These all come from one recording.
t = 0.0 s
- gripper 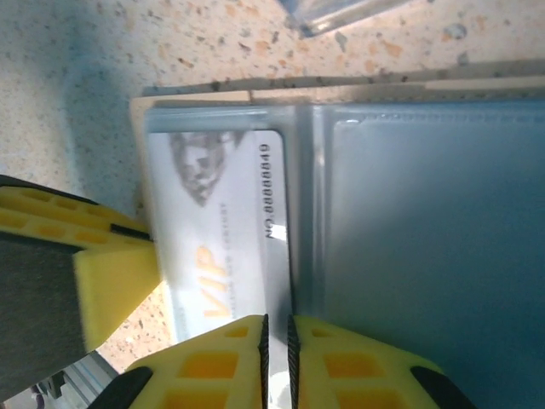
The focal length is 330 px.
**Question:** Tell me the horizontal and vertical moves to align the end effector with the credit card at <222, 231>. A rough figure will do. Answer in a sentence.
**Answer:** Move the gripper 2 centimetres left and 2 centimetres up.

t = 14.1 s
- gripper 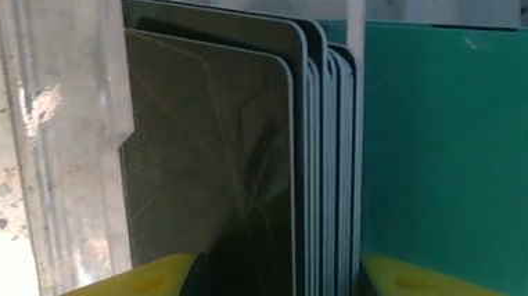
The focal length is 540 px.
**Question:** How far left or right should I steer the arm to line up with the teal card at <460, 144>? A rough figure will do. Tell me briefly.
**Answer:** For the teal card at <460, 144>: 3 centimetres right.

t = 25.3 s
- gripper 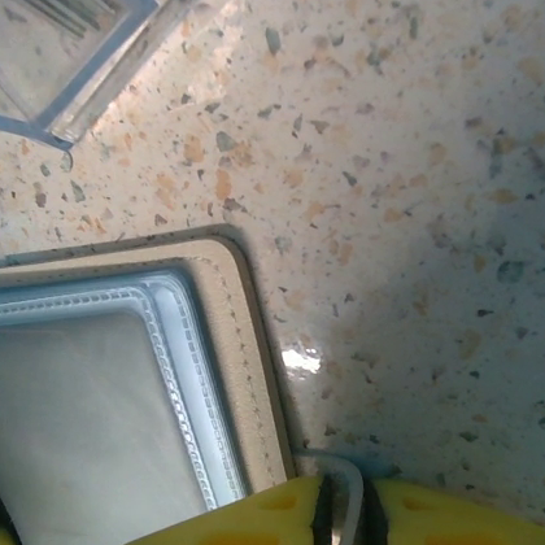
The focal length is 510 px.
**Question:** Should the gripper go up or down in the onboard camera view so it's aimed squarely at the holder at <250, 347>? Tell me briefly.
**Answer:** Up, toward the holder at <250, 347>.

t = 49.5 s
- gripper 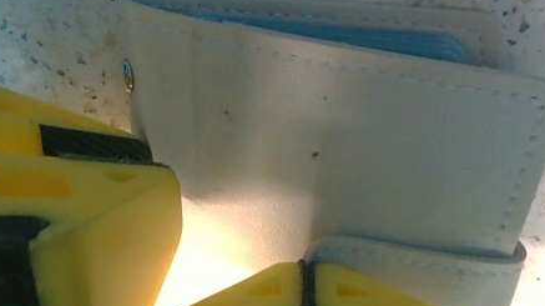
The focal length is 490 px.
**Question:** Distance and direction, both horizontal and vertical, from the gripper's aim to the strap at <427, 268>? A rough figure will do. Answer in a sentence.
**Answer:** That's 2 centimetres right and 1 centimetre up.

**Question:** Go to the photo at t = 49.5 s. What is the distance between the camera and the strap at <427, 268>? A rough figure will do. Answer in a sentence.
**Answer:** It's about 9 centimetres away.

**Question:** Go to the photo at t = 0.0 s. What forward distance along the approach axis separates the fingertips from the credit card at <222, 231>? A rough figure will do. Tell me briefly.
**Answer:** About 2 centimetres.

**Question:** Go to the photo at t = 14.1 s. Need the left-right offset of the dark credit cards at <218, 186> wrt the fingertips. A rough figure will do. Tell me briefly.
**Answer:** 1 centimetre left, approximately.

